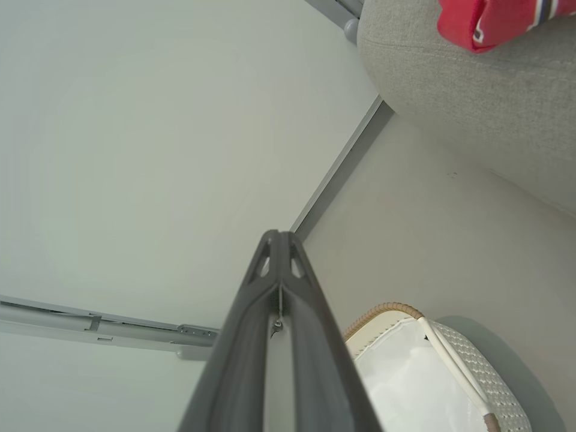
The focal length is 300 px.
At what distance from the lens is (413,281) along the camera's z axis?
0.57 metres

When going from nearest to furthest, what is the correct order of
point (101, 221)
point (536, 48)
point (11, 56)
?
point (536, 48), point (11, 56), point (101, 221)

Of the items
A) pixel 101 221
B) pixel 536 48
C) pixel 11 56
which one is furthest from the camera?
pixel 101 221

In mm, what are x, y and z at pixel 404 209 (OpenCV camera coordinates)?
(245, -15, 636)

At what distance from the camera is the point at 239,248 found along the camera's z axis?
837 mm

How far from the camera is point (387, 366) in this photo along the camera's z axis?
1.597 feet

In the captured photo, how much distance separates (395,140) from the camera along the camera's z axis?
0.72m

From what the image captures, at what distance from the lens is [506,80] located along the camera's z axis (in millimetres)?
198

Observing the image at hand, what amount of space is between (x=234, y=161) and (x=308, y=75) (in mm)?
249

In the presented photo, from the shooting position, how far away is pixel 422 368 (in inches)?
17.87

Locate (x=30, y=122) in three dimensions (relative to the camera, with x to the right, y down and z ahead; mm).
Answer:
(-501, -182, 529)

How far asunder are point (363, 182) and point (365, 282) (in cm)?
25.5

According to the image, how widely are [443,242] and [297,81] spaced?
435 mm

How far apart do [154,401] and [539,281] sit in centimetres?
81.7

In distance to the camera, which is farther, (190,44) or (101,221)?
(101,221)

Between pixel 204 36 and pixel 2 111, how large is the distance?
41.0cm

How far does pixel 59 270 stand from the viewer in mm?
723

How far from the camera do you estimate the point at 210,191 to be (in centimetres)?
71.9

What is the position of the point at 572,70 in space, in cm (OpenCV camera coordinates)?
(15.3, -7.9, 15.9)

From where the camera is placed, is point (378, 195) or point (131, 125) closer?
point (131, 125)

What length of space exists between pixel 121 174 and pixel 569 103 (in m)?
0.71

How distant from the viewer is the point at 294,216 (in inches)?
32.51

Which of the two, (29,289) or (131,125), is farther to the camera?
(29,289)
